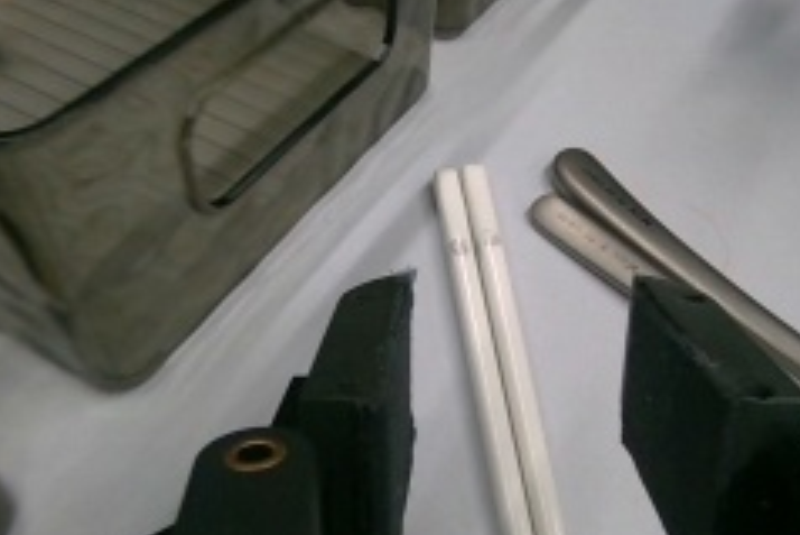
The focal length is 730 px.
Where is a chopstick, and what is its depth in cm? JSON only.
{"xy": [502, 385], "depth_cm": 18.6}
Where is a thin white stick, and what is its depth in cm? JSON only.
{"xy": [502, 469], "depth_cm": 16.9}
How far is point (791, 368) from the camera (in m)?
0.190
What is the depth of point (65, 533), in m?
0.151
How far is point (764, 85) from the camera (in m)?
0.278
